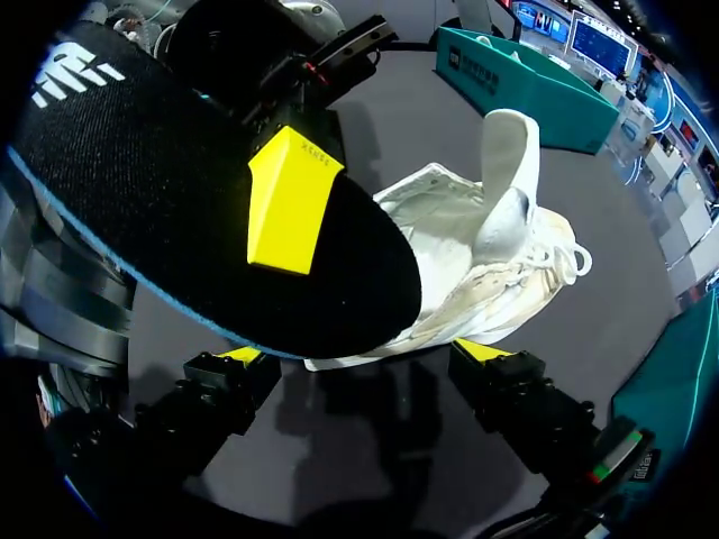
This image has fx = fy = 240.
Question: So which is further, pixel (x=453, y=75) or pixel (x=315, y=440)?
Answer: Between pixel (x=453, y=75) and pixel (x=315, y=440), the object deeper in the scene is pixel (x=453, y=75).

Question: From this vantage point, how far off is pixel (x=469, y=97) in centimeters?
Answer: Looking through the camera, pixel (x=469, y=97) is about 38.0 centimeters away.

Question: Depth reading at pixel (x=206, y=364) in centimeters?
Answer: The depth of pixel (x=206, y=364) is 6.1 centimeters.

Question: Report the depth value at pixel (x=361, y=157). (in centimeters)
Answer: In camera coordinates, pixel (x=361, y=157) has a depth of 30.0 centimeters.

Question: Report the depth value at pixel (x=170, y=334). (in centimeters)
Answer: From where the picture was taken, pixel (x=170, y=334) is about 20.1 centimeters away.

